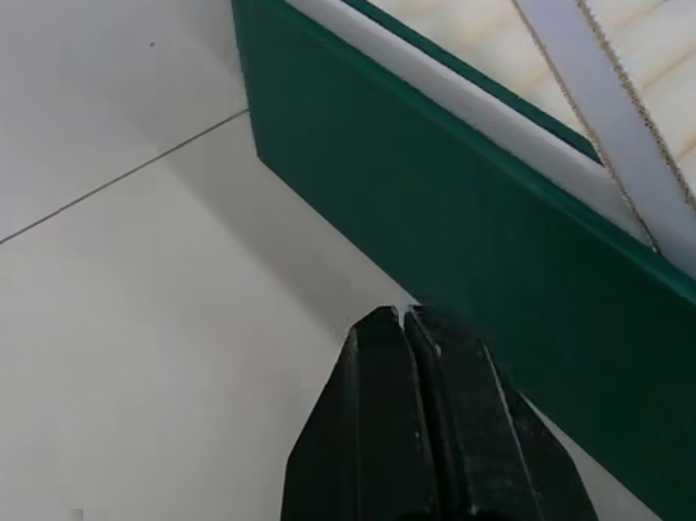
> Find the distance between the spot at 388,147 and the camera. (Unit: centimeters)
12.1
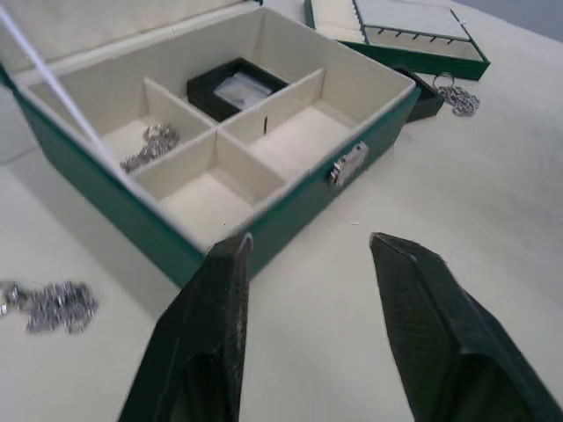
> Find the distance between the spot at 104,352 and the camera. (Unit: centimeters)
17.1
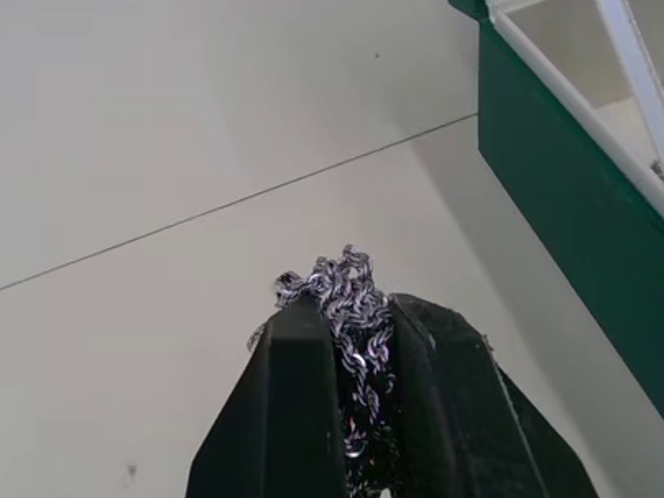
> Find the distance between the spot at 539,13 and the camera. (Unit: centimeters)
20.9
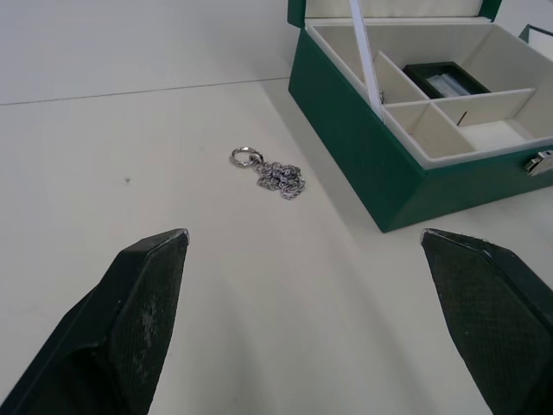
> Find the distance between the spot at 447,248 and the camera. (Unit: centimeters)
8.6
